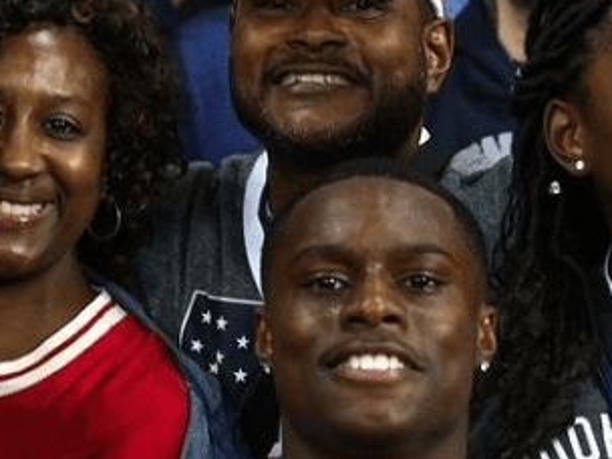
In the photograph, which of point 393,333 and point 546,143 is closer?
point 393,333

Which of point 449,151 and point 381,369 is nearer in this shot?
point 381,369

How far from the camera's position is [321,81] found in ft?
22.1

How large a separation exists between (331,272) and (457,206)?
0.26 meters

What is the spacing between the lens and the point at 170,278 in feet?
22.1

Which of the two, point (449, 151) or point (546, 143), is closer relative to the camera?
point (546, 143)

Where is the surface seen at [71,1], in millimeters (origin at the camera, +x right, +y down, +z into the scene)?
(-396, -386, 6659)

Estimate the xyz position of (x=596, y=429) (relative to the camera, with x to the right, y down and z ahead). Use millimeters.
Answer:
(432, 297, 5849)

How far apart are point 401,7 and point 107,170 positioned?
0.59 meters

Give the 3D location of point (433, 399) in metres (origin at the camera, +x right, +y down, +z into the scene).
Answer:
(0.17, 0.22, 5.17)

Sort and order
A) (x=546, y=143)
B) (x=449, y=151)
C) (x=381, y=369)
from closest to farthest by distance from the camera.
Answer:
(x=381, y=369) → (x=546, y=143) → (x=449, y=151)

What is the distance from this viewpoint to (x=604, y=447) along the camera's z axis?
5.81m

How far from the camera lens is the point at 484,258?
5.48 metres

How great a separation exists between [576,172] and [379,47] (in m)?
0.72

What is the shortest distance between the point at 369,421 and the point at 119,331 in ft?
4.79

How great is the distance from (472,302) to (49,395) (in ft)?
3.97

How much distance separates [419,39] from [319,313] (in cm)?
171

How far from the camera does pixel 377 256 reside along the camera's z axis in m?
5.28

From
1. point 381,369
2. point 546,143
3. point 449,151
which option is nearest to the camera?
point 381,369

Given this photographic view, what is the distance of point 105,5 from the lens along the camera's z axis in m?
6.70

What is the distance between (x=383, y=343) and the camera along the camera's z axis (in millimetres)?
5146

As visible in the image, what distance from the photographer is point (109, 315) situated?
21.5 ft

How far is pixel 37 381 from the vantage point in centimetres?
640
